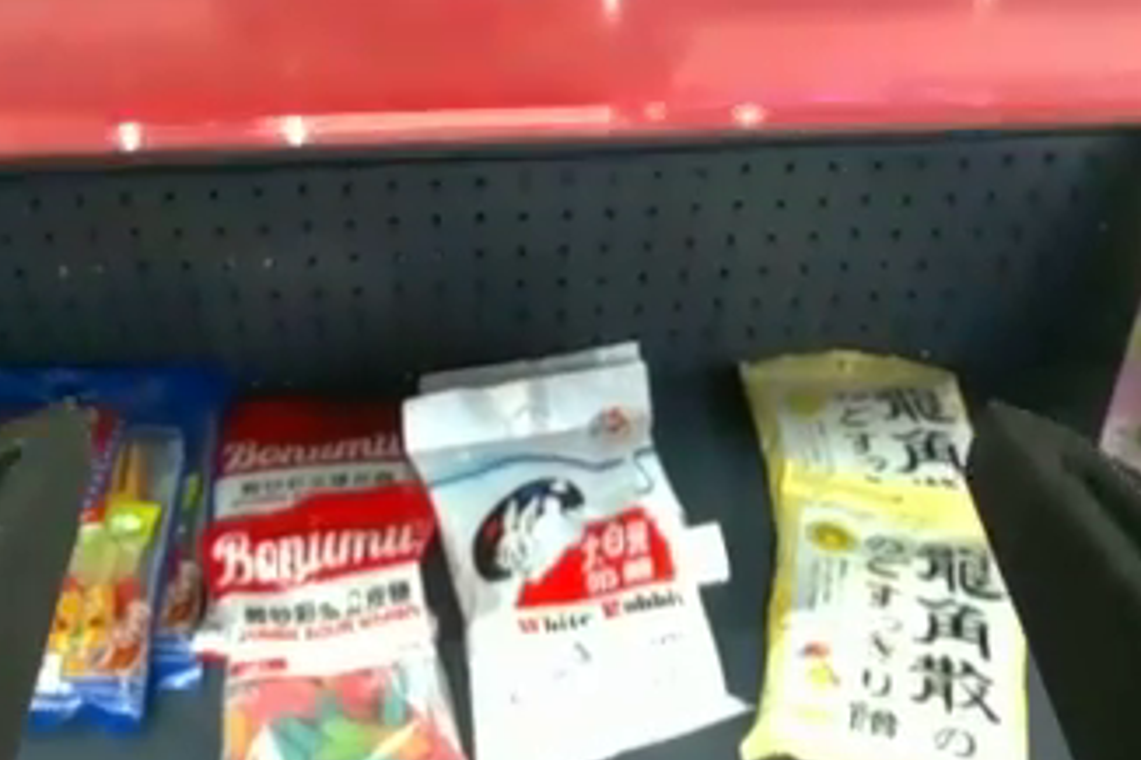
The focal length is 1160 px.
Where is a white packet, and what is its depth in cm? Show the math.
Position in the image: (575, 555)
Edges: (533, 378), (615, 754)
Apparent span = sqrt((615 - 533)^2 + (754 - 378)^2) = 385 px
Real span ≈ 21.0 cm
Distance = focal length * real span / apparent span = 1160 * 21.0 / 385 = 63.3 cm
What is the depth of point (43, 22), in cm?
24.4
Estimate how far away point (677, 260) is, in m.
0.68
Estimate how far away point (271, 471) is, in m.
0.66
